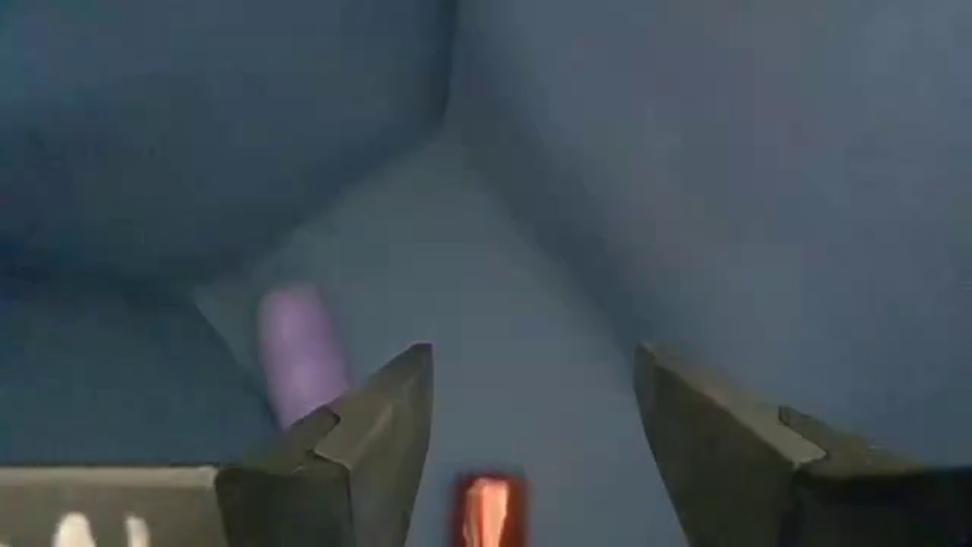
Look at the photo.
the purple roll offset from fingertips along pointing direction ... 13.8 cm
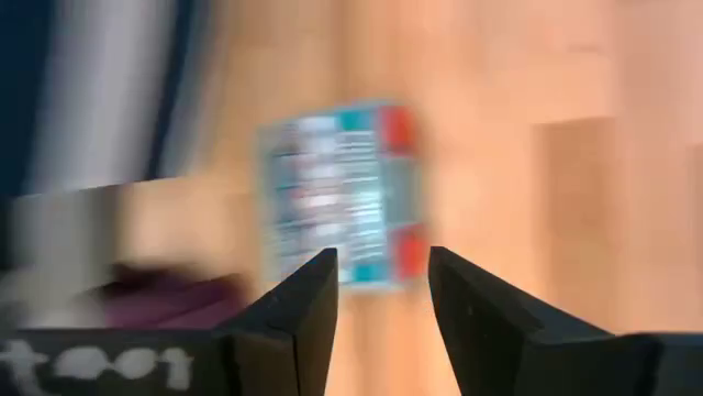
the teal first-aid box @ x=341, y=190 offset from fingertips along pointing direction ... 17.5 cm
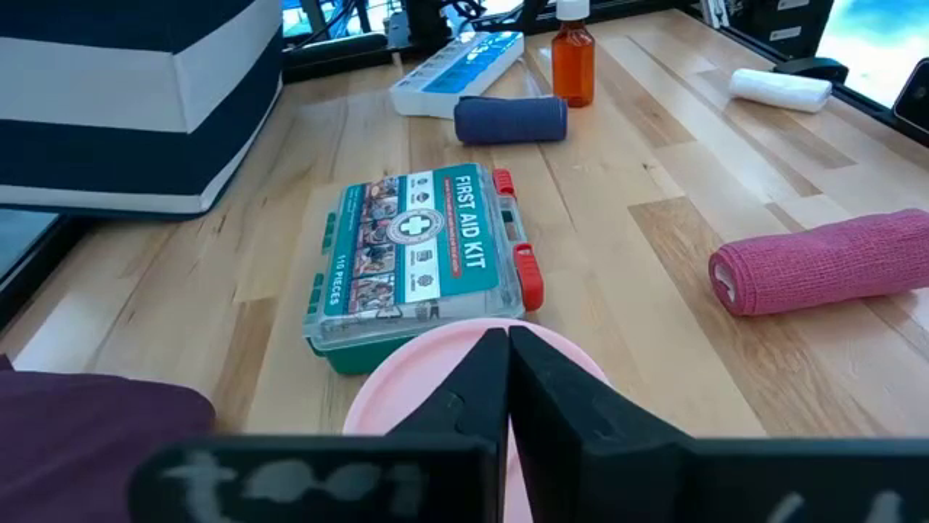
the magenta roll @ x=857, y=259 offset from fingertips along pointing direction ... 14.8 cm
